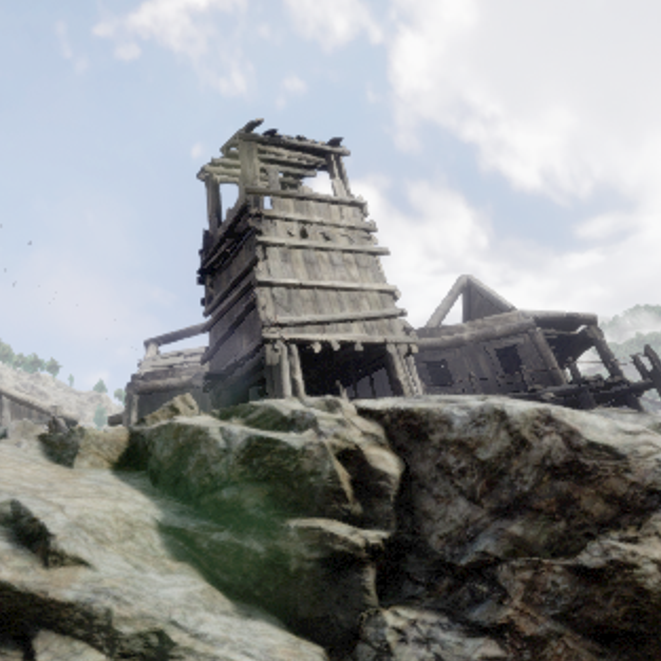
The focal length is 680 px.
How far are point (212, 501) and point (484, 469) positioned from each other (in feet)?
7.16

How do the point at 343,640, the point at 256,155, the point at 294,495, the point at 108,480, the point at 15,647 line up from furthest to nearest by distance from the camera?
the point at 256,155
the point at 108,480
the point at 294,495
the point at 343,640
the point at 15,647

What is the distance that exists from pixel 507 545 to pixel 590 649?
2.51 feet

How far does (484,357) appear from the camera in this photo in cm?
2467

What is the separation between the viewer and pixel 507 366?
27.6m

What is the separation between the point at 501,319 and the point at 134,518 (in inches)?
834

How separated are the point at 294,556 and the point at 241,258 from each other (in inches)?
447

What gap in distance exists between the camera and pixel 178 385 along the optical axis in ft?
79.5

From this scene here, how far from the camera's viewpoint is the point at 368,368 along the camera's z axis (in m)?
17.4

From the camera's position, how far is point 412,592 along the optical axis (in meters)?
5.21

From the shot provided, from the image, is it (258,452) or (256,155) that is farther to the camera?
(256,155)

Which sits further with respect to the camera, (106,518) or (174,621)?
(106,518)

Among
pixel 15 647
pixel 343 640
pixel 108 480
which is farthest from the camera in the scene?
pixel 108 480

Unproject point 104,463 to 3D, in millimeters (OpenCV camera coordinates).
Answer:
(-2163, 1260, 6331)

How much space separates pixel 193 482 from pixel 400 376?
10103mm

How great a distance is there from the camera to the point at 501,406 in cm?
568

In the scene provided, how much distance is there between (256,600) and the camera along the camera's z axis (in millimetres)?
5284

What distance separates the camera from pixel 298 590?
205 inches

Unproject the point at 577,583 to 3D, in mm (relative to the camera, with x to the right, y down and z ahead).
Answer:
(1461, 1529, 4676)

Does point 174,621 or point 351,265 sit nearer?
point 174,621

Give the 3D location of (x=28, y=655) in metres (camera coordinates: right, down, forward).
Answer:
(-1.84, 1.96, 4.11)

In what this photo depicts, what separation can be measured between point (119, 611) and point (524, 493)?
2.94m

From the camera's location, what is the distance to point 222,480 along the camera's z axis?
5.74 metres
